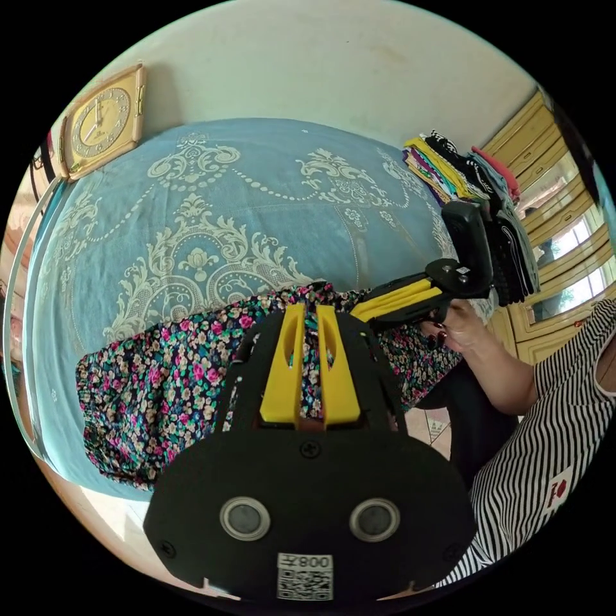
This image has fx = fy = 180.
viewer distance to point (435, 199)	0.694m.
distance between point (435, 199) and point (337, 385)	1.094m.
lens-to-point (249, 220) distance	0.339m.
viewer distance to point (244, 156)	0.394m.
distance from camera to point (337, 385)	0.073m.
